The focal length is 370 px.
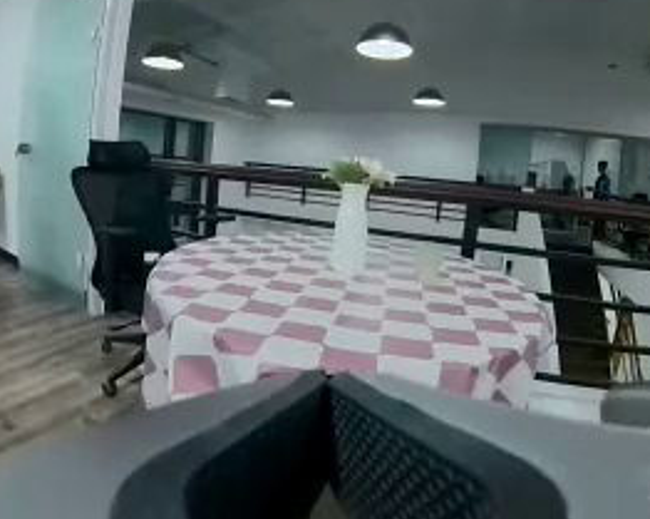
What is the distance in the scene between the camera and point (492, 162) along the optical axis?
610.2cm

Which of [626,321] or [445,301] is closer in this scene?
[445,301]

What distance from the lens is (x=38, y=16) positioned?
1.97m

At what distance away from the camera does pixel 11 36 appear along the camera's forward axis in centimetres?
215.6

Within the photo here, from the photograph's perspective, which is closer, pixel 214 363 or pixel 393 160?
pixel 214 363

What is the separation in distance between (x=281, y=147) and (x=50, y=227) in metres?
4.99

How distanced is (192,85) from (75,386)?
473.4 cm

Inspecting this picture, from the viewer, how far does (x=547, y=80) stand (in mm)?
4969

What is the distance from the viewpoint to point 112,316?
2.22 meters

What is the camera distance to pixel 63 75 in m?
1.92

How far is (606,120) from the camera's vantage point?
190.31 inches

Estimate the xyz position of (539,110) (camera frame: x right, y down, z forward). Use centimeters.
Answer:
(344.9, -227.6, 514.9)

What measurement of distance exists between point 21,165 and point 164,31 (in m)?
3.25

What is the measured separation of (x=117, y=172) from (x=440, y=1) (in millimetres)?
4256

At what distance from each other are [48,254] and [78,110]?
1026 millimetres

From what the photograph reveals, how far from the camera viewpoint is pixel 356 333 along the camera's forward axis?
2.139 ft

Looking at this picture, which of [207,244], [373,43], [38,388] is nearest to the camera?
[207,244]

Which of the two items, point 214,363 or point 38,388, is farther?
point 38,388

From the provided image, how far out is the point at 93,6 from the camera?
1734mm

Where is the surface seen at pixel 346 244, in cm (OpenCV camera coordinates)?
(5.6, -3.9, 99.3)

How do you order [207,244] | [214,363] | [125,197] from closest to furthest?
[214,363], [207,244], [125,197]

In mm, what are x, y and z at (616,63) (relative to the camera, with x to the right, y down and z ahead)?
(4700, -2944, 4520)

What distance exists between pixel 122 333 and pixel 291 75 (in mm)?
5721
